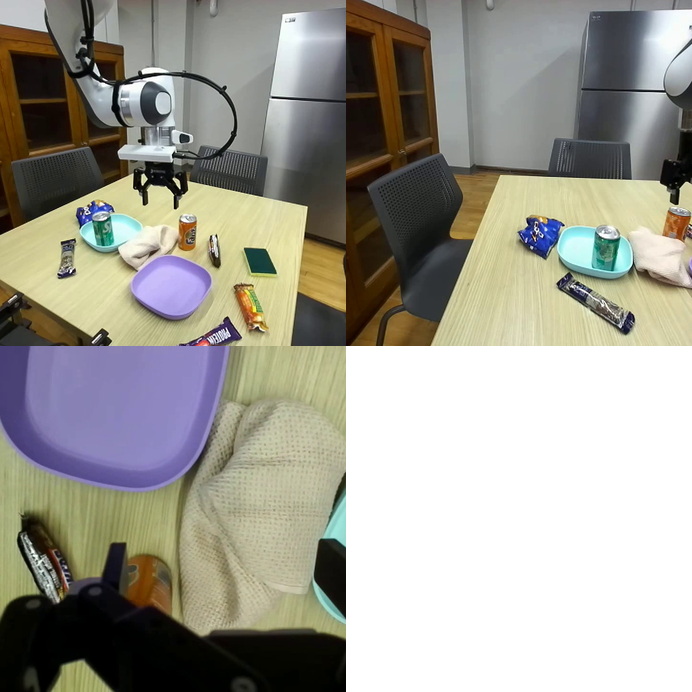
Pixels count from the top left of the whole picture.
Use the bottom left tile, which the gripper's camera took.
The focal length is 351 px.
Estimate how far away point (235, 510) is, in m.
0.261
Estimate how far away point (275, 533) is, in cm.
27.2
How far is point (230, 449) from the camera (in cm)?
30.2
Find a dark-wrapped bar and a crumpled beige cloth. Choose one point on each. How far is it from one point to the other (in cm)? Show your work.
Dark-wrapped bar: pixel (45, 560), depth ~ 33.4 cm
Crumpled beige cloth: pixel (267, 490), depth ~ 26.3 cm
Difference across the image ~ 19.9 cm
Depth difference = 33.4 - 26.3 = 7.1 cm
Total distance = sqrt(difference across the image**2 + depth difference**2) = sqrt(19.9**2 + 7.1**2) = 21.1 cm
